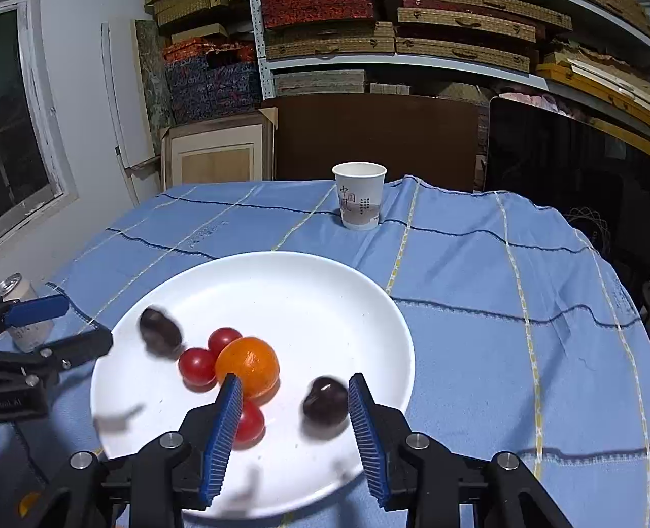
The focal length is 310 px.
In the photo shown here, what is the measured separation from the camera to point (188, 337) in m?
0.264

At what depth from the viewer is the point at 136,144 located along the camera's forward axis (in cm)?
129.0

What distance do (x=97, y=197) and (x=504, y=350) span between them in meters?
1.564

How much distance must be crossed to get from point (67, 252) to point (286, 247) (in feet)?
4.105

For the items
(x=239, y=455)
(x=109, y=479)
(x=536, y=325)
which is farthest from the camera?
(x=536, y=325)

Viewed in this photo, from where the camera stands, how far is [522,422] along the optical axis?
6.92 inches

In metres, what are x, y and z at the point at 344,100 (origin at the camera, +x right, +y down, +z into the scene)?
(0.089, -0.659, 1.134)

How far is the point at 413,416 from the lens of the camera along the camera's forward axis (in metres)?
0.201

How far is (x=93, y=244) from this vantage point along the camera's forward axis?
442mm

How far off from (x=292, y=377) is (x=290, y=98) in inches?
49.17

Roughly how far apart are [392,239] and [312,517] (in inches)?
13.43

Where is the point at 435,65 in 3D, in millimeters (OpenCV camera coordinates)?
(434, -770, 968)

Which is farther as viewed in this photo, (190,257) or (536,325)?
(190,257)

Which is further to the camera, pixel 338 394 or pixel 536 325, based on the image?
pixel 536 325

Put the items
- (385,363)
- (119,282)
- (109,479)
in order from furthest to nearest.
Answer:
(119,282), (385,363), (109,479)

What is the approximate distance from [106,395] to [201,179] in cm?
136.4

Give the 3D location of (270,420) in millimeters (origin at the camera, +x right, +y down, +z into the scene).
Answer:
(-37, 109, 196)

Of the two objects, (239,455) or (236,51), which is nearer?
(239,455)

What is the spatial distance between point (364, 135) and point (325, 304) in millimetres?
1053

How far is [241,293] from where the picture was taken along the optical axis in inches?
12.01

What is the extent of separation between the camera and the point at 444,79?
1047 millimetres

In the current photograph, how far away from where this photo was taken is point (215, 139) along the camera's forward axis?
130.1 cm

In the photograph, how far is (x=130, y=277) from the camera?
0.368 meters
